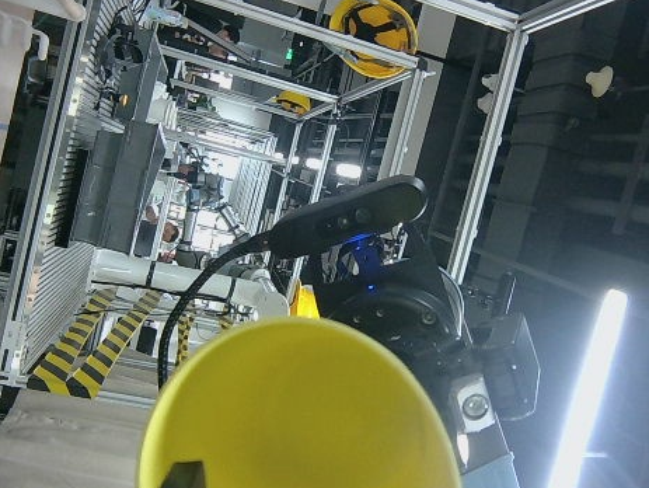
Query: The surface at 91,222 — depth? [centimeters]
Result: 202 centimeters
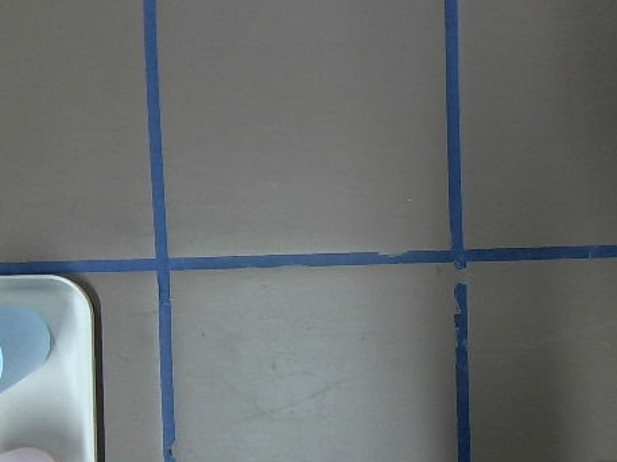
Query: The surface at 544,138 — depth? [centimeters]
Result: 48 centimeters
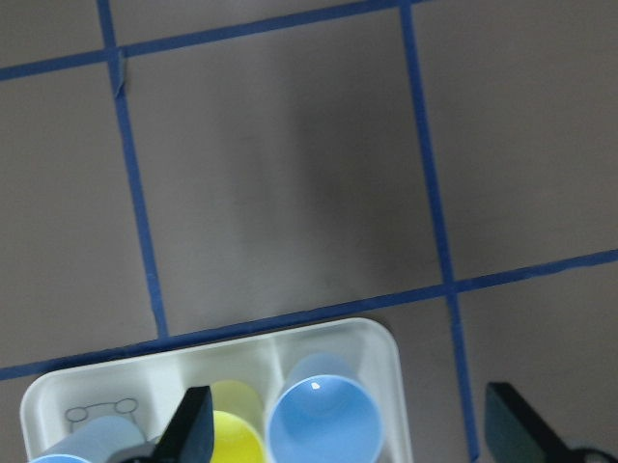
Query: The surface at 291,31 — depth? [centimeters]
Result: 39 centimeters
